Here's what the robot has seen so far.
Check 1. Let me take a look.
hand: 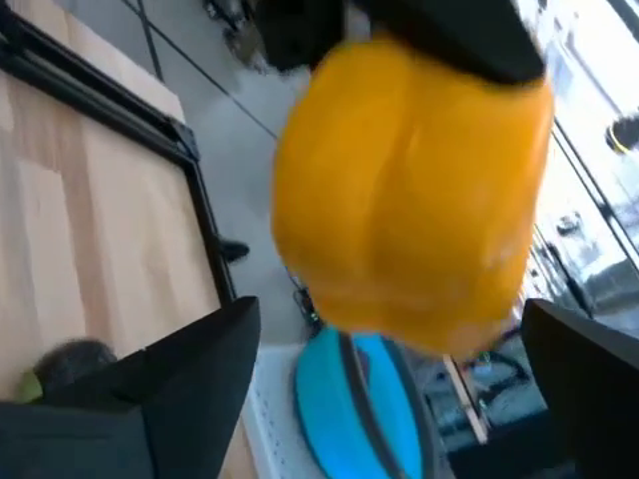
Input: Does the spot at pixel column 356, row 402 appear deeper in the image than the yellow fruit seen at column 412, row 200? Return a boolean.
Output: true
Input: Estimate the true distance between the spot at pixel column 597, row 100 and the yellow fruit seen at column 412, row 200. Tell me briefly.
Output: It's about 172 inches.
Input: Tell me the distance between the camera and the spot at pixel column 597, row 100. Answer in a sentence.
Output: The spot at pixel column 597, row 100 sits about 140 inches away.
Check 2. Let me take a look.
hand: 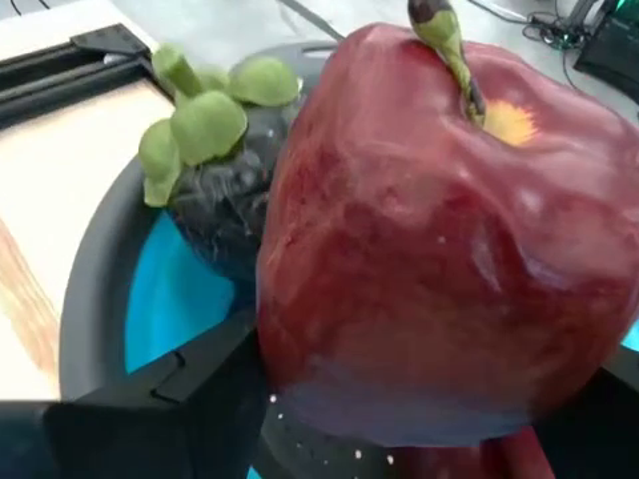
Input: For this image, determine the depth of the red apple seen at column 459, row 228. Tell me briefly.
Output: Approximately 2 inches.
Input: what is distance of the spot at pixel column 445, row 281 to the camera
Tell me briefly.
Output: Depth: 2 inches.
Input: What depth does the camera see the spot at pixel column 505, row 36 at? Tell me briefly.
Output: I'd estimate 90 inches.
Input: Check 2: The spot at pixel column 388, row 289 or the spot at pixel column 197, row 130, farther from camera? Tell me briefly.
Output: The spot at pixel column 197, row 130, I'd say.
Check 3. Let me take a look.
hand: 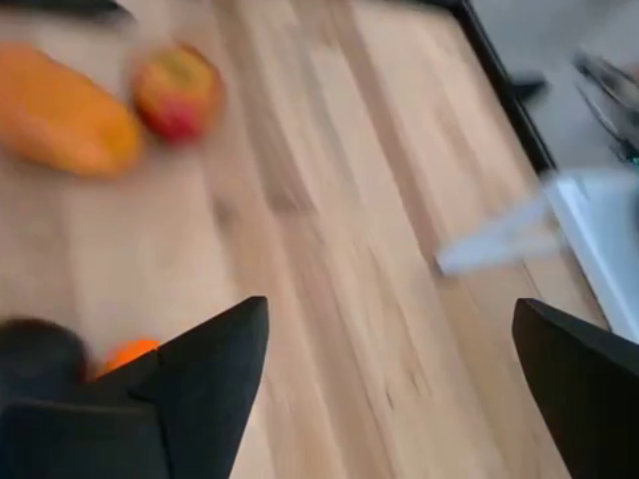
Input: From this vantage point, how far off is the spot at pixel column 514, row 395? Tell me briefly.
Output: Maybe 14 inches.
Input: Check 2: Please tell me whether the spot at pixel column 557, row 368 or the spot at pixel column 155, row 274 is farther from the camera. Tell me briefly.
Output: The spot at pixel column 155, row 274 is further away.
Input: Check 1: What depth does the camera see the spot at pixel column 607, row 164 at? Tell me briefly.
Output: Roughly 140 inches.
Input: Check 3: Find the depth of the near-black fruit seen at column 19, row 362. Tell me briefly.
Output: That's 8 inches.
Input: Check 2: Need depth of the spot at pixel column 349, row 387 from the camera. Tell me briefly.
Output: Roughly 3 inches.
